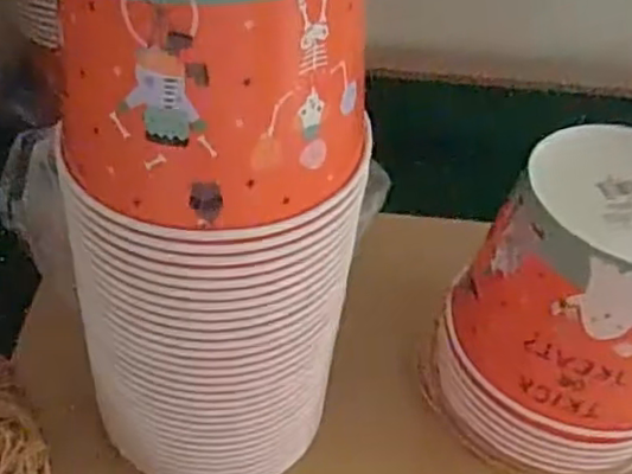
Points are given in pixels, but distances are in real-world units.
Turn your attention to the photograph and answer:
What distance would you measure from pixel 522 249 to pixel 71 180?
26.6 cm

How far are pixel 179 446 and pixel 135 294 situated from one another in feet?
0.403

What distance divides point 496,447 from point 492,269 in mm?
135

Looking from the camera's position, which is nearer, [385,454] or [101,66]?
[101,66]

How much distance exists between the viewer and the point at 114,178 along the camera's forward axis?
0.328m

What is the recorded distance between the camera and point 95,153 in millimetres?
331

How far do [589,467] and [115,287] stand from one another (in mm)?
330

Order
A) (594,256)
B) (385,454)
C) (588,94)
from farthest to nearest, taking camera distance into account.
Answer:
(588,94) > (385,454) > (594,256)

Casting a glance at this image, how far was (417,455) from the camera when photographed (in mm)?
579

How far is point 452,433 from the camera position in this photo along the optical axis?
566mm

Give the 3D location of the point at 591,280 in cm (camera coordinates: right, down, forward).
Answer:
(14.9, 2.3, 43.8)

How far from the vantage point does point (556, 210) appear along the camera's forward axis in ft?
1.483

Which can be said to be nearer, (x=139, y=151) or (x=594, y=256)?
(x=139, y=151)

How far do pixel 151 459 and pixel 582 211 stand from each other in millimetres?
306

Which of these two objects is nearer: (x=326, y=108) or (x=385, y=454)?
(x=326, y=108)

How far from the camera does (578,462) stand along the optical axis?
20.59 inches

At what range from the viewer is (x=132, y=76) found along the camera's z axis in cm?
29.5

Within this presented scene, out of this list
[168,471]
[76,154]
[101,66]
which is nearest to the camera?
[101,66]

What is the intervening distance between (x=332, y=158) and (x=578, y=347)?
21.4cm

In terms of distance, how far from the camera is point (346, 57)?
0.324 m

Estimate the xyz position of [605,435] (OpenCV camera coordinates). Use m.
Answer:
(0.180, 0.125, 0.509)

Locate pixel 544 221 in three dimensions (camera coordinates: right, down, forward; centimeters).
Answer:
(12.8, -0.9, 44.9)

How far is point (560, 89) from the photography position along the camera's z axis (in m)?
0.866
